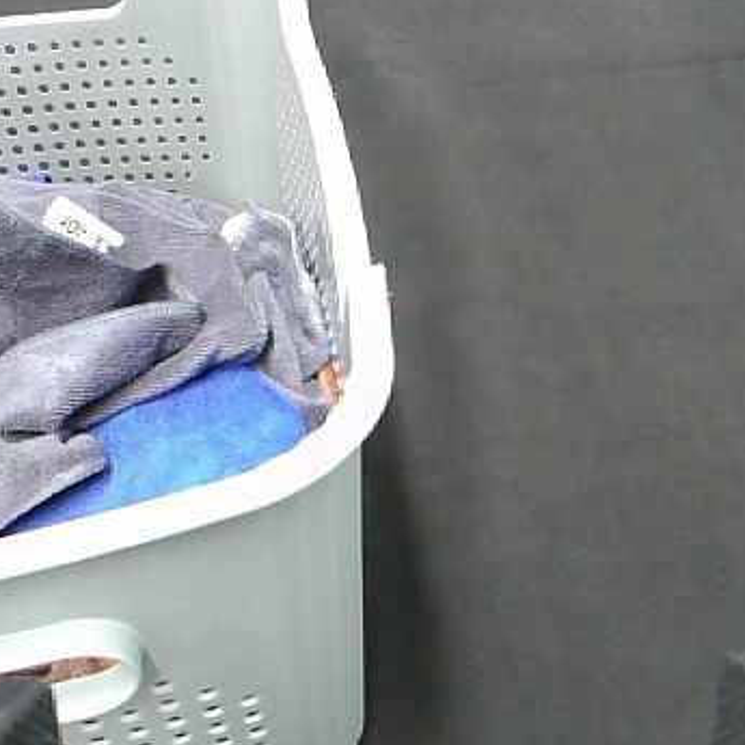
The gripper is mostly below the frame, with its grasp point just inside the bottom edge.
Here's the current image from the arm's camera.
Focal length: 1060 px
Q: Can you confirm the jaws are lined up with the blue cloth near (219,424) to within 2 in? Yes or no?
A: no
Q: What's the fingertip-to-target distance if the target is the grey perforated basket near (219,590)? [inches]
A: About 5.1 in straight-line.
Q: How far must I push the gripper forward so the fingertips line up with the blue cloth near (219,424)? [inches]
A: Approximately 11.3 in.
